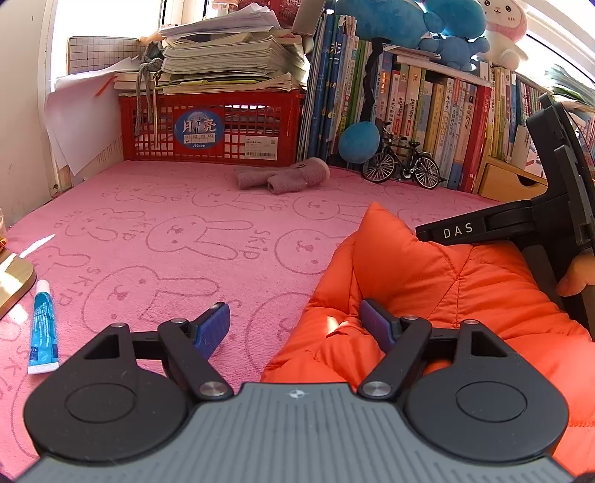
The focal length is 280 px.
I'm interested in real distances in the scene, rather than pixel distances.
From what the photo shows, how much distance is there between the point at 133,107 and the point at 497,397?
618 millimetres

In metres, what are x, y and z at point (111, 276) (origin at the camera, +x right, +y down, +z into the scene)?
(-0.154, 0.030, 0.192)

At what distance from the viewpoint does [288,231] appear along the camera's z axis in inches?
11.02

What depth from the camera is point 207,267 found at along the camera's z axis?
0.715 ft

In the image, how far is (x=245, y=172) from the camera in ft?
1.223

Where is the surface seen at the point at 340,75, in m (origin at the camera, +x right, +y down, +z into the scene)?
(0.074, -0.276, 0.402)

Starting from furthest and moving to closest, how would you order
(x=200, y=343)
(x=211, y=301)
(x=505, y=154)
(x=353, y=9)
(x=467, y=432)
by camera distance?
(x=505, y=154)
(x=353, y=9)
(x=211, y=301)
(x=200, y=343)
(x=467, y=432)

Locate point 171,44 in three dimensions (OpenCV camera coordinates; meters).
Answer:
(-0.229, -0.360, 0.375)

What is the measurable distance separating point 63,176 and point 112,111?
17.2 cm

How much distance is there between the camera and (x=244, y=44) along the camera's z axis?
0.341 metres

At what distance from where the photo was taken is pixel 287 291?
0.203 m

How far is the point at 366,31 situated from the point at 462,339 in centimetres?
50.9

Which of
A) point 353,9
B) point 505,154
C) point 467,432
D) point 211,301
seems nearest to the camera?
point 467,432

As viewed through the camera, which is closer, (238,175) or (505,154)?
(238,175)

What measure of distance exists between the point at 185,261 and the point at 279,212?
13.0cm

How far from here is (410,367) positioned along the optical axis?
0.217 feet

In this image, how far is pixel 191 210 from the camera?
0.304 meters

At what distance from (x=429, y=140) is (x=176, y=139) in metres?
0.490

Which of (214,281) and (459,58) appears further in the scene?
(459,58)

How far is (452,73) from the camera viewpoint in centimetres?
38.5

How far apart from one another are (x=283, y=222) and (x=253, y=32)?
0.318 m

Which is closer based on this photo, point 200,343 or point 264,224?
point 200,343

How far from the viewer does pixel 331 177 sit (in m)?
0.453
